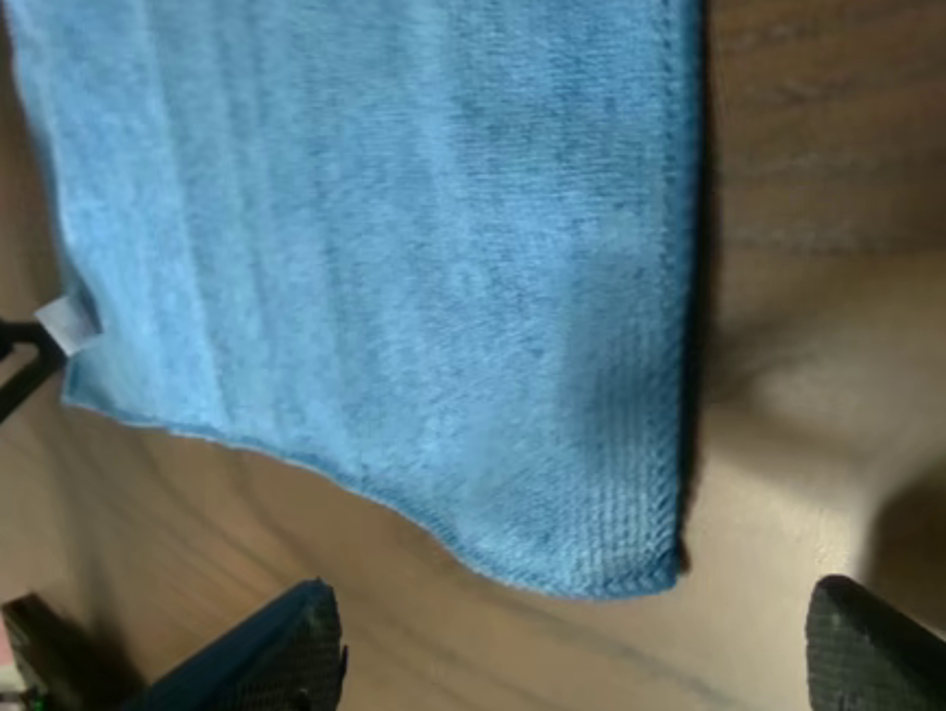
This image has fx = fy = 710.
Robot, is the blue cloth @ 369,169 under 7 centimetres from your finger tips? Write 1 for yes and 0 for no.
0
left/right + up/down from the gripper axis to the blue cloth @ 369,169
left 4.1 centimetres and up 4.9 centimetres
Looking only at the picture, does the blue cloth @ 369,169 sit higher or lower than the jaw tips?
higher
